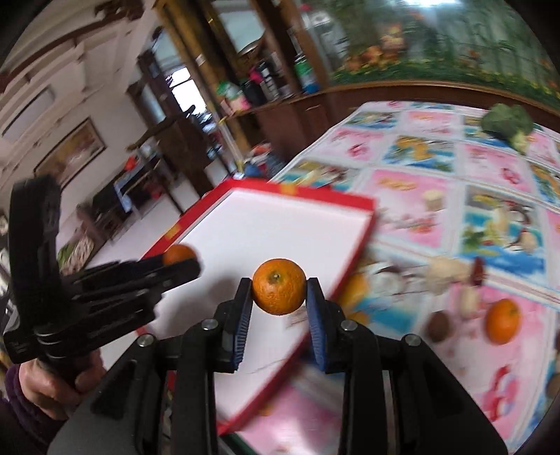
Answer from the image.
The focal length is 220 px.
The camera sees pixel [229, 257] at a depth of 10.1 in.
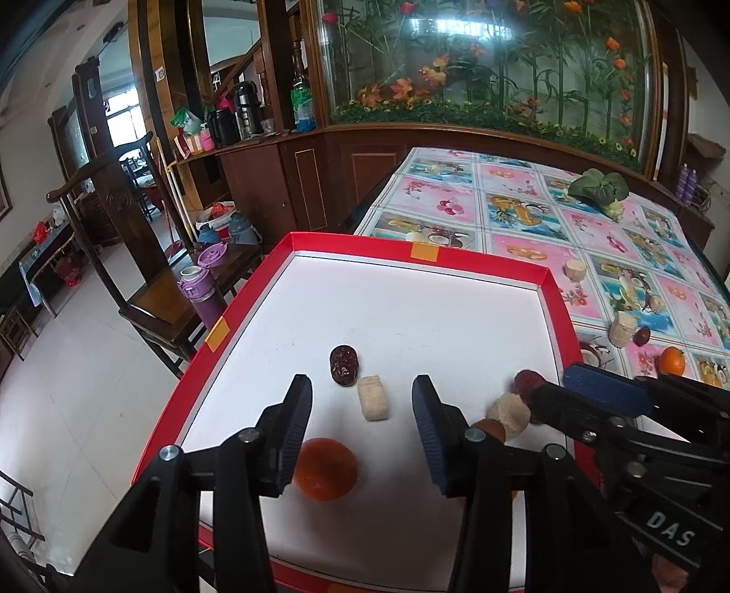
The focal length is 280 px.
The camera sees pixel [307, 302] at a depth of 9.3 in.
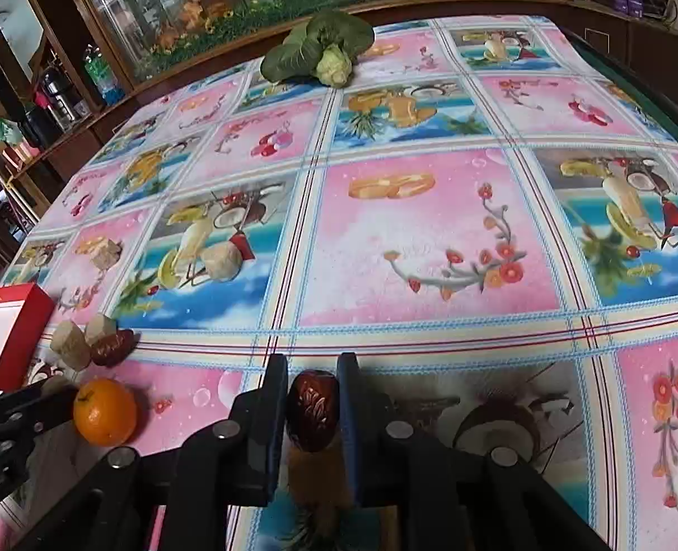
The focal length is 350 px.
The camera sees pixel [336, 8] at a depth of 37.2 in.
